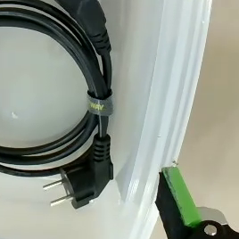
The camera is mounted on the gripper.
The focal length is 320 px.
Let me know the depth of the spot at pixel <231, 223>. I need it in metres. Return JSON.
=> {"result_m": 0.347}
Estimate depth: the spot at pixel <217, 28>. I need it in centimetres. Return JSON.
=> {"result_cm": 24.3}
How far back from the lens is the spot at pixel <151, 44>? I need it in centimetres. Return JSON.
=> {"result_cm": 24.7}
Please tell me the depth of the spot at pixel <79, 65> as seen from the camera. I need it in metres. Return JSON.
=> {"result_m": 0.211}
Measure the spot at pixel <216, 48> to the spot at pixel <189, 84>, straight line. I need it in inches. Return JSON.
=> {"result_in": 4.8}
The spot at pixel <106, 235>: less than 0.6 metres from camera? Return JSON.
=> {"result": true}
